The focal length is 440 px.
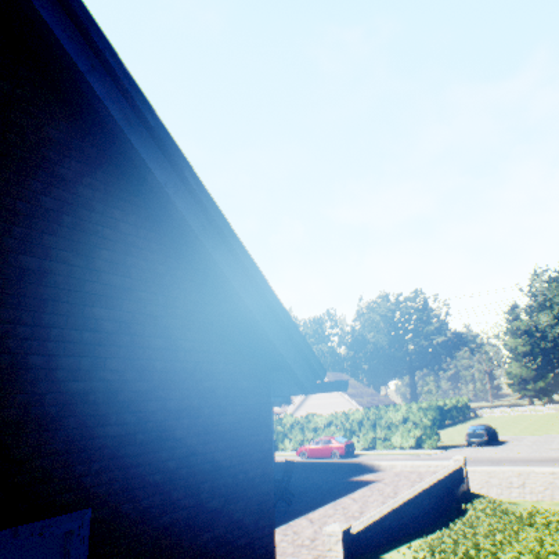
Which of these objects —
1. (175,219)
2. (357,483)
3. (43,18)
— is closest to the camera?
(43,18)

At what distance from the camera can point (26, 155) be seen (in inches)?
132

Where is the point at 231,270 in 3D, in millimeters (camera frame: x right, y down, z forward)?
(-418, -87, 4116)

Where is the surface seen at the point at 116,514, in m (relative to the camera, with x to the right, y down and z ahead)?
(-1.15, 1.68, 3.40)

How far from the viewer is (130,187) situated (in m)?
4.04

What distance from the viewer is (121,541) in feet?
11.1

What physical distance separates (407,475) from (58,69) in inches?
696

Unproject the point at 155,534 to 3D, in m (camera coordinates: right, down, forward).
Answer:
(-0.93, 1.96, 3.61)

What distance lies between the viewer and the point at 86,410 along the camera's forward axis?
3356 millimetres

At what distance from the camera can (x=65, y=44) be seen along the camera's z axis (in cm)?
315

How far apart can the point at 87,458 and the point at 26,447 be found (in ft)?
1.41

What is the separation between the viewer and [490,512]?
13510mm

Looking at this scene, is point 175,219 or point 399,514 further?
point 399,514

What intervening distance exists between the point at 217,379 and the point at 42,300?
1.79 metres

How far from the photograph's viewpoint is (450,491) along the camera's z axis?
1514 cm

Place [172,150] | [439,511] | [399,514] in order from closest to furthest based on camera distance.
1. [172,150]
2. [399,514]
3. [439,511]

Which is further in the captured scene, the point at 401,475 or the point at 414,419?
the point at 414,419

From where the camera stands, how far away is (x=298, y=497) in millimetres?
14999

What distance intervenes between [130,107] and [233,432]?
10.1 feet

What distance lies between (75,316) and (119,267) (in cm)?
55

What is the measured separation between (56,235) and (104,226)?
417 mm

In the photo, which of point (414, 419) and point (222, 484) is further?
point (414, 419)

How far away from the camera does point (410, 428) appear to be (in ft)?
119
